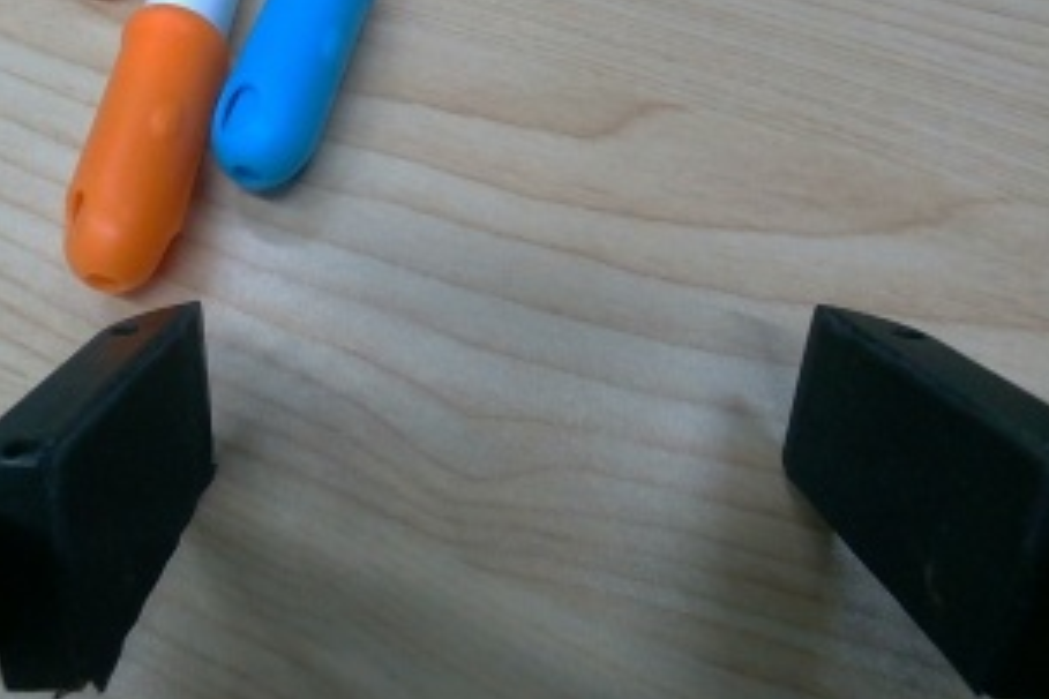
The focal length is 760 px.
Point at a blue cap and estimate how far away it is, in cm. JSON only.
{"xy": [285, 81], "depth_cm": 11.5}
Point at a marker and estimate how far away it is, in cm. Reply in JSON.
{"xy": [143, 150], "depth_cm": 10.9}
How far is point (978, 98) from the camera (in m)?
0.13
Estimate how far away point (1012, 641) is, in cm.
6.2
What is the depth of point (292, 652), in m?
0.09
